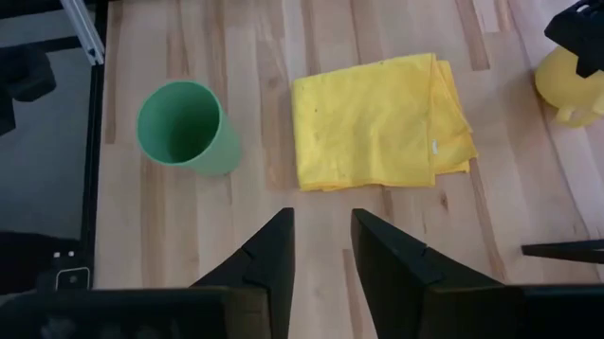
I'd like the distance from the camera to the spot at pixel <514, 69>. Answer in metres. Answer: Close to 0.400 m.
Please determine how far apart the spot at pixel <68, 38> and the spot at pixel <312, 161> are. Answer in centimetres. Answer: Straight line: 44.3 cm.
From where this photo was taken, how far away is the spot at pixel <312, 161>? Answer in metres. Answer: I'd say 0.386 m.
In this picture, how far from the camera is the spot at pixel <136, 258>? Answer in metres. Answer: Around 0.396 m.
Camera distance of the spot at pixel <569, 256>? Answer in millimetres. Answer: 337 mm.
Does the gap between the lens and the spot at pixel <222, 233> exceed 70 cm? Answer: no
